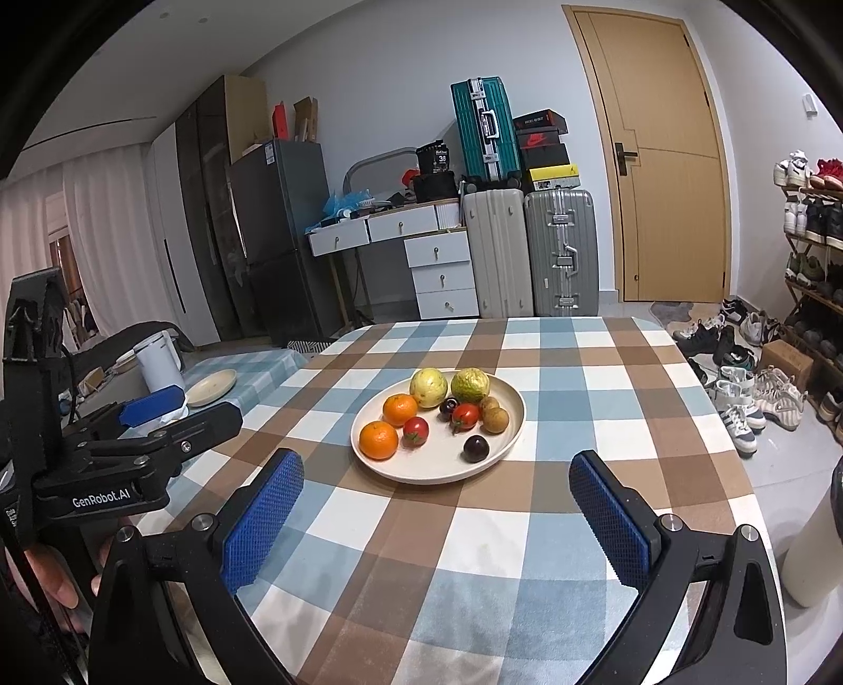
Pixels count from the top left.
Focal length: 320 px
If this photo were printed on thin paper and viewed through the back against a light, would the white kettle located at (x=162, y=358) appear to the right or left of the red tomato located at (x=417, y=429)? Right
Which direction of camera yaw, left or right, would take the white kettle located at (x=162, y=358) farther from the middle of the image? Right
